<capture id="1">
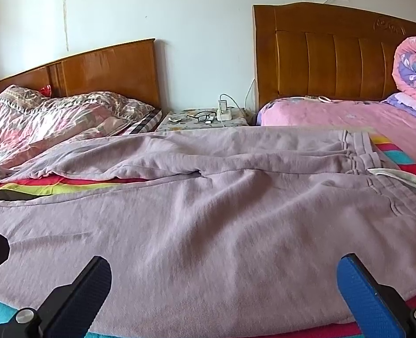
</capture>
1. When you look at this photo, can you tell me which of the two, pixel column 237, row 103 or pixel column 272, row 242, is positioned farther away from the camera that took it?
pixel column 237, row 103
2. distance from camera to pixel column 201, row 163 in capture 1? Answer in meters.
0.403 metres
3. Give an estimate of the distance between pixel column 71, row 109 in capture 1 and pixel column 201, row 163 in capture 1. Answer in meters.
1.331 metres
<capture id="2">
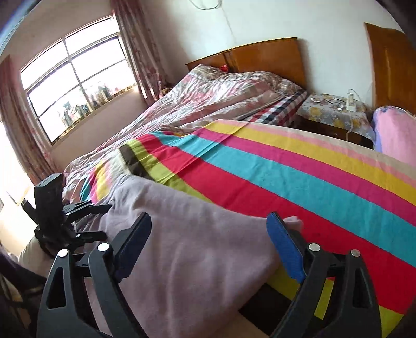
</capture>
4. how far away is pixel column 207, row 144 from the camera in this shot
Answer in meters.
0.405 metres
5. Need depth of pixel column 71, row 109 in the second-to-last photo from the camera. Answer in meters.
1.418 metres
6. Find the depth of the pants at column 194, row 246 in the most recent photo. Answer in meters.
0.162 metres
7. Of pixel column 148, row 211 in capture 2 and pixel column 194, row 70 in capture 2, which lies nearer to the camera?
pixel column 148, row 211 in capture 2
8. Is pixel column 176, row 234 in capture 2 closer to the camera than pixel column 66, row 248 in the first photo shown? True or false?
true
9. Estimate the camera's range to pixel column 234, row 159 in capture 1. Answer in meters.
0.406 metres
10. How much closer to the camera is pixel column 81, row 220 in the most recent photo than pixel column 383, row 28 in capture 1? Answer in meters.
1.042 metres
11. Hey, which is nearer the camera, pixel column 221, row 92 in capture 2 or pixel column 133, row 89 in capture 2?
pixel column 221, row 92 in capture 2
